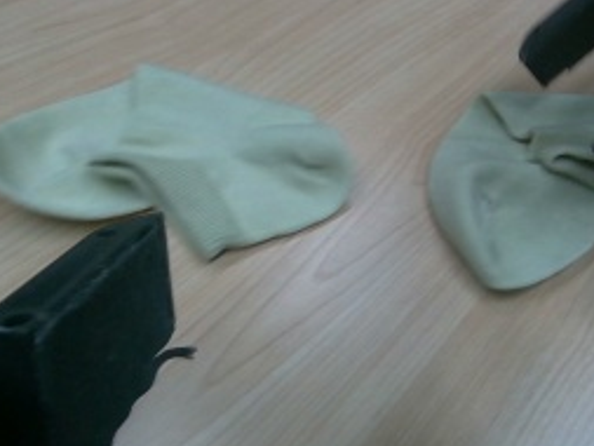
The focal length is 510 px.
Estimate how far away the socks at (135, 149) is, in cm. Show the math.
Actual span: about 13.7 cm
Opposite edges: (19, 117), (338, 206)
Span in pixels = sqrt((338 - 19)^2 + (206 - 117)^2) = 331 px
Distance = focal length * actual span / span in pixels = 510 * 13.7 / 331 = 21.1 cm
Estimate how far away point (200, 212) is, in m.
0.186
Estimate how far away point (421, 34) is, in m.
0.282
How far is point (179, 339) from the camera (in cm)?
16.2
